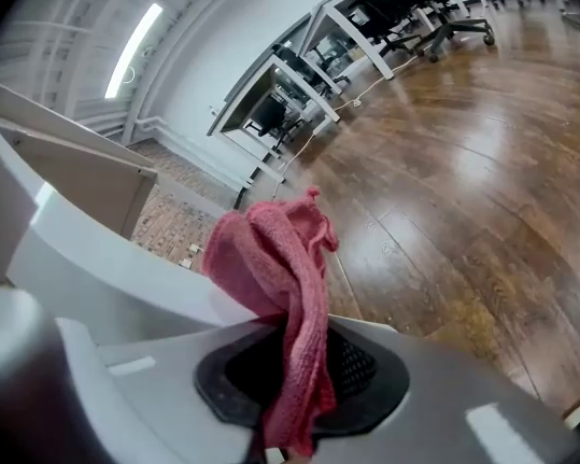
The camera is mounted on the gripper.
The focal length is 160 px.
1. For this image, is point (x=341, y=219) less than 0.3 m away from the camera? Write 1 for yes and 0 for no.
0
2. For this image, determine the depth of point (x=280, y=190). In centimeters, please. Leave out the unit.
138.3
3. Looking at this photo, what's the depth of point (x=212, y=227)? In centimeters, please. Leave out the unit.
230.1
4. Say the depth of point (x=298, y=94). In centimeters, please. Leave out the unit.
260.9
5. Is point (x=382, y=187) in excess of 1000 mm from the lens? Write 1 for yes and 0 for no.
0
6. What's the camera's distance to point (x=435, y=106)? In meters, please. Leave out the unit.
0.397
